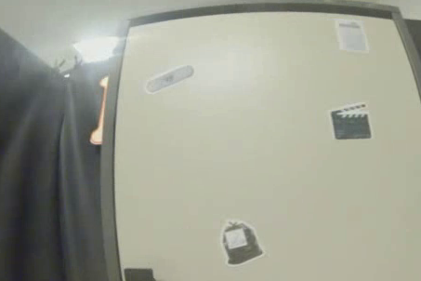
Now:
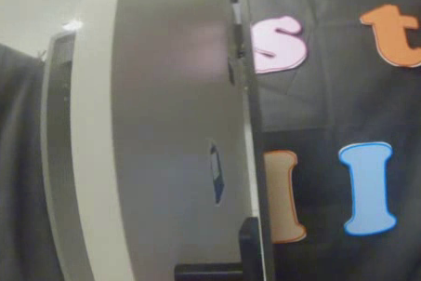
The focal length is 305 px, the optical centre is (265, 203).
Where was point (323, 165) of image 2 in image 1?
hidden
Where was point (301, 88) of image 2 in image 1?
hidden
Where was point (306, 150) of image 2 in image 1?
hidden
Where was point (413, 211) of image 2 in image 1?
out of view
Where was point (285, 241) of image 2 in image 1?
out of view
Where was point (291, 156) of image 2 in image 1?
hidden
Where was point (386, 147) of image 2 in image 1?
out of view
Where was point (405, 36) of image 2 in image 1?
out of view
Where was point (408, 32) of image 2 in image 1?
out of view
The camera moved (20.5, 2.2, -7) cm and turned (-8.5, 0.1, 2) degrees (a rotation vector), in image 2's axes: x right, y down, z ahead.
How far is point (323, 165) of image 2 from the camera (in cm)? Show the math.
Match in image 1: hidden, so can't triangulate
Depth ≈ 86.8 cm
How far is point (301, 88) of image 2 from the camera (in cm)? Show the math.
Match in image 1: hidden, so can't triangulate
Depth ≈ 82.8 cm
